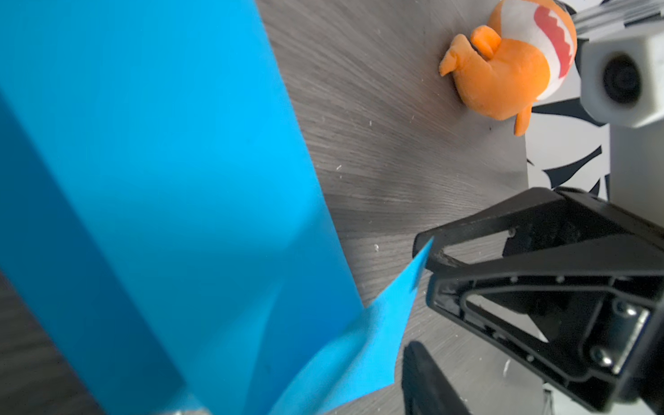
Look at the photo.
Compared with the point at [332, 42], is the point at [18, 371] farther from the camera?
1: Yes 2: No
2
Who's farther from the camera here, the point at [380, 57] or the point at [580, 295]?
1: the point at [380, 57] 2: the point at [580, 295]
1
Give me the depth of the point at [615, 156].
1: 11.5 inches 2: 5.4 inches 3: 2.5 inches 4: 1.2 inches
2
What distance separates the point at [592, 43] from the camera?
1: 1.6 inches 2: 3.2 inches 3: 2.3 inches 4: 4.7 inches
4
Depth reading at the point at [264, 381]?
1: 5.6 inches 2: 1.6 inches 3: 3.0 inches 4: 0.9 inches
3
Estimate how far the point at [264, 381] lies from the point at [380, 57] in the physical scene.
1: 7.3 inches 2: 10.5 inches
1
Distance from the point at [332, 42] to the point at [592, 43]?
1: 4.6 inches 2: 2.4 inches 3: 8.8 inches
1
